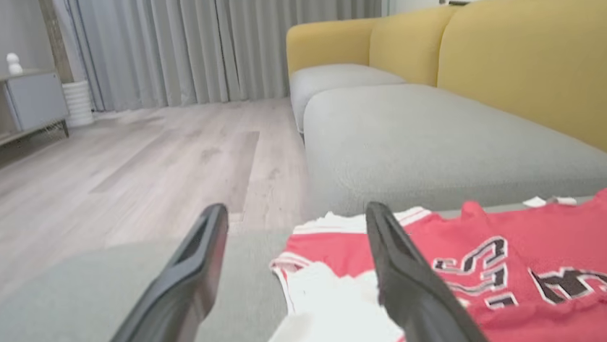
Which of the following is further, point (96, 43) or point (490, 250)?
point (96, 43)

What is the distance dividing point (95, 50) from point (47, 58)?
1.786 ft

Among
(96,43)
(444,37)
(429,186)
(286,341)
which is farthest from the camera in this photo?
(96,43)

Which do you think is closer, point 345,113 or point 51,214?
point 345,113

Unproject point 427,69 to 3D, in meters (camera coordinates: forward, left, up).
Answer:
(1.664, -0.570, 0.469)

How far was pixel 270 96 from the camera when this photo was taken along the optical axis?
362.8 centimetres

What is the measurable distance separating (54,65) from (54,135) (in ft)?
2.084

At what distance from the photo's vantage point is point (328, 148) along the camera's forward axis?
0.822 m

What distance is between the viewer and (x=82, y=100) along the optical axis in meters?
2.795

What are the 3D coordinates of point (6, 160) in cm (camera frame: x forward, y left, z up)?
(208.7, 183.0, 6.7)

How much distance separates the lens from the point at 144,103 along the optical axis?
3.545m

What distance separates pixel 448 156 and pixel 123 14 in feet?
11.731

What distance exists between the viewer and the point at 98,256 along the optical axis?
0.401m

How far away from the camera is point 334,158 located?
74.9 cm

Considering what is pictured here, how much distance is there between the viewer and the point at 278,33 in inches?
135.84

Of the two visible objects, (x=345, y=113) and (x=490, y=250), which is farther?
(x=345, y=113)

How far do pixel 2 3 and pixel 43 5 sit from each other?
255 mm

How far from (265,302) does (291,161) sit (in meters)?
1.472

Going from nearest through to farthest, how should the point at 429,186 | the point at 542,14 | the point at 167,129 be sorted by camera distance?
the point at 429,186
the point at 542,14
the point at 167,129

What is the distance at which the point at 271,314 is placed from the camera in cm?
27.3

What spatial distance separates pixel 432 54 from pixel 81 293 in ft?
5.390

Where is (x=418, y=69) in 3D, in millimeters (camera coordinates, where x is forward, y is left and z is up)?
(1749, -557, 493)

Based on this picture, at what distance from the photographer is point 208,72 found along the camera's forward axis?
350.8 cm
